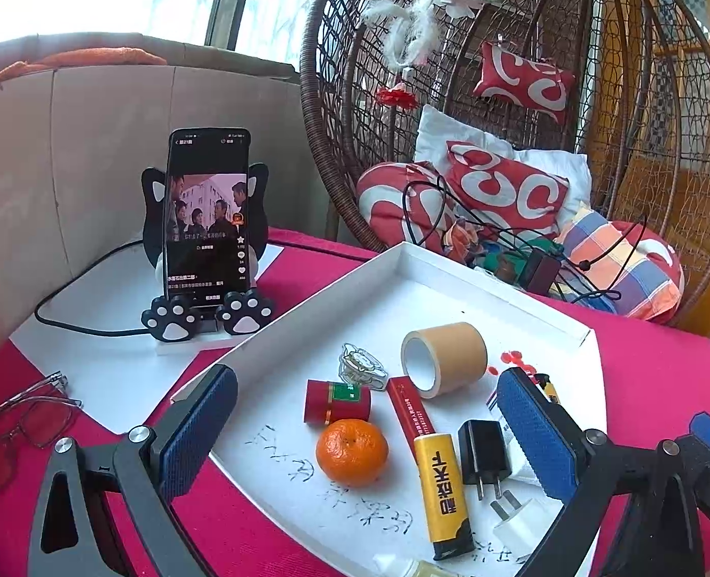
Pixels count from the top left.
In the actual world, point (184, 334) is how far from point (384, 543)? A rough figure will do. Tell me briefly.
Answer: Around 8 inches.
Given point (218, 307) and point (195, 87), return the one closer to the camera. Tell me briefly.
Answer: Should be point (218, 307).
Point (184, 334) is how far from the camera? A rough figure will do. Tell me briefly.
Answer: 9 inches from the camera.
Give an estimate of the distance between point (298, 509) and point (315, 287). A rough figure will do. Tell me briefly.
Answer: It's about 9 inches.
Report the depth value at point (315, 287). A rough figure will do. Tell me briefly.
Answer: Looks like 13 inches.
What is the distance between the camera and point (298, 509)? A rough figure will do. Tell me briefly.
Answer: 6 inches, roughly.
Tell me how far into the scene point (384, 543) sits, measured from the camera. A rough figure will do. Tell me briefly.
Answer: Approximately 5 inches.
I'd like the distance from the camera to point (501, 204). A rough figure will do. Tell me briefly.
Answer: Looks like 28 inches.
